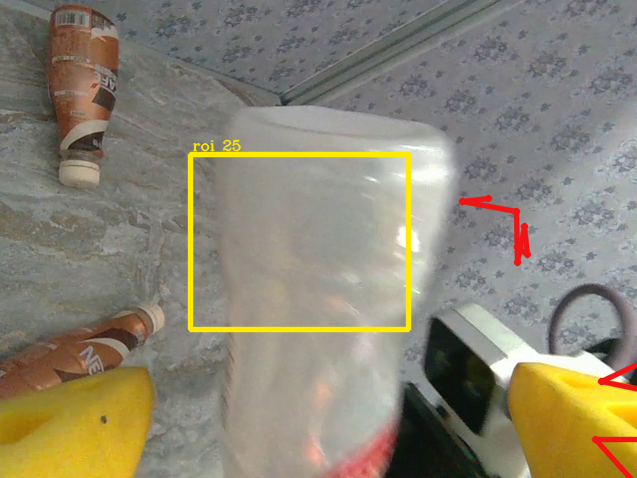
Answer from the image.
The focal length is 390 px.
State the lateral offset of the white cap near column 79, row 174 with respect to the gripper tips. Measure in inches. 8.8 inches to the left.
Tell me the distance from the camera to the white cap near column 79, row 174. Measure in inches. Approximately 13.7 inches.
